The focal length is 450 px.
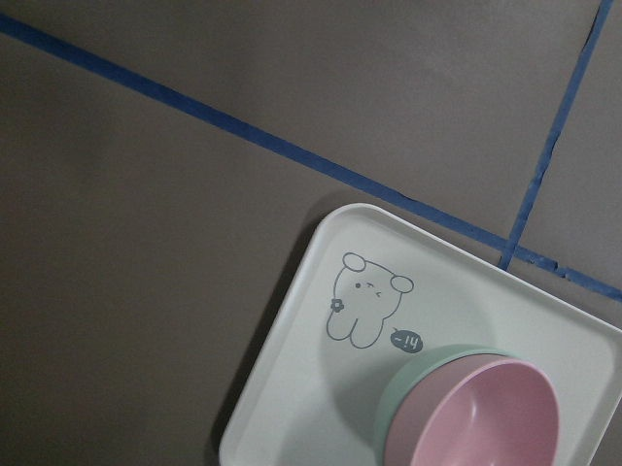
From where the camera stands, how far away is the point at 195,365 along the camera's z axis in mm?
307

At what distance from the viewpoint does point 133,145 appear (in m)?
0.280

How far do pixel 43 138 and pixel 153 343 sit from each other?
144mm

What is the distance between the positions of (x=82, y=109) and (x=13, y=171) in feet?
0.179

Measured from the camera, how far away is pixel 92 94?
0.271 meters

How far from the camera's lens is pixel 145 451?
30.7cm

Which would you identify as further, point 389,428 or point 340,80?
point 340,80

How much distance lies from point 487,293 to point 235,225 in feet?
0.658

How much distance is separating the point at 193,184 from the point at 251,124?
5.4 centimetres

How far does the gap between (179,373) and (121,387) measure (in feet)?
0.122

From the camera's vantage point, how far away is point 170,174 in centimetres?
28.8

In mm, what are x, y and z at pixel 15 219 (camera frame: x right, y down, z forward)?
(-178, -9, 271)

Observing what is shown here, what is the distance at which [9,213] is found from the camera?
269 mm

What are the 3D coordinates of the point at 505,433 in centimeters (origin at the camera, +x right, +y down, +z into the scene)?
(14.2, 14.5, 33.0)

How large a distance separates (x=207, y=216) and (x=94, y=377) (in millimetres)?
127

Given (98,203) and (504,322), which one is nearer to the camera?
(98,203)

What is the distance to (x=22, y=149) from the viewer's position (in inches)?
10.50

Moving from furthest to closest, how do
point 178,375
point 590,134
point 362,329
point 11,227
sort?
point 590,134 > point 362,329 > point 178,375 > point 11,227

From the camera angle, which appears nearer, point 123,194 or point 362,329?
point 123,194

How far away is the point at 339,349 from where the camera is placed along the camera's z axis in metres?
0.329

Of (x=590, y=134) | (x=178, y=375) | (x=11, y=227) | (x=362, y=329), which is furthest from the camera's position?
(x=590, y=134)

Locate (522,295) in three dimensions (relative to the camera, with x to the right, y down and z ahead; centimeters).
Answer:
(16.7, 4.8, 35.8)

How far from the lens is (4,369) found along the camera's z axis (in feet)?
0.919
